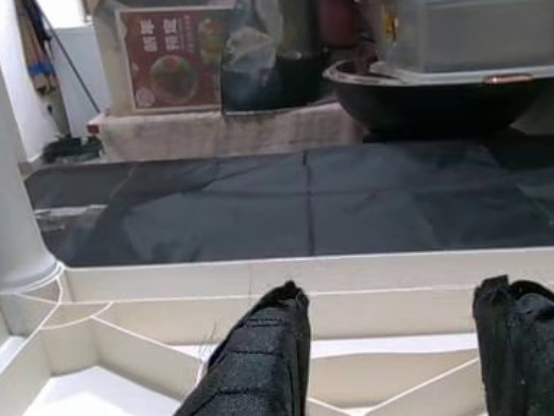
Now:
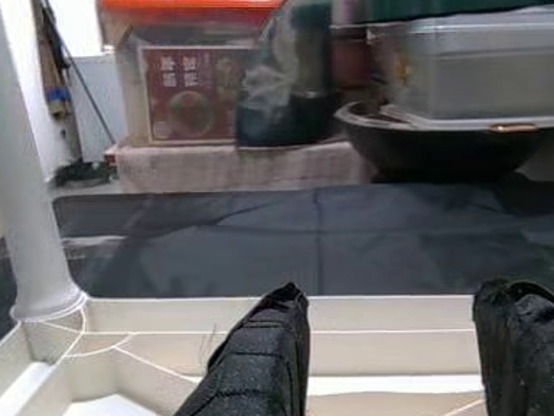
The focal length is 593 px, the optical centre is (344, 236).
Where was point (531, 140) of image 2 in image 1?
[527, 92]
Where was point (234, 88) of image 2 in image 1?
[218, 51]
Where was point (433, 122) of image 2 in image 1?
[424, 76]
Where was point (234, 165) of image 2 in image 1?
[221, 131]
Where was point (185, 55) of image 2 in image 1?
[165, 17]
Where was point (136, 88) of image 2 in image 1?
[116, 55]
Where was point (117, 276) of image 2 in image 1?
[98, 245]
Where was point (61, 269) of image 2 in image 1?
[35, 240]
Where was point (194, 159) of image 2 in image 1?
[180, 126]
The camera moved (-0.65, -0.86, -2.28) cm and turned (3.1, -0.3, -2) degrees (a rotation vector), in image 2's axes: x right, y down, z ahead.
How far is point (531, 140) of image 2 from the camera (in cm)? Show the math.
Match in image 1: (527, 92)
Lens distortion: small
Corrected for the turn = (527, 92) rotated by (-3.1, 0.3, 2) degrees = (533, 132)
Parallax in y = 132 - 140 = -8 px, too small to triangulate
Depth by eye ~ 87.8 cm
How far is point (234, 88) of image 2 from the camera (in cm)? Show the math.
Match in image 1: (218, 51)
Lens distortion: small
Corrected for the turn = (218, 51) rotated by (-3.1, 0.3, 2) degrees = (229, 82)
Parallax in y = 82 - 88 = -6 px, too small to triangulate
Depth by eye ~ 118.8 cm
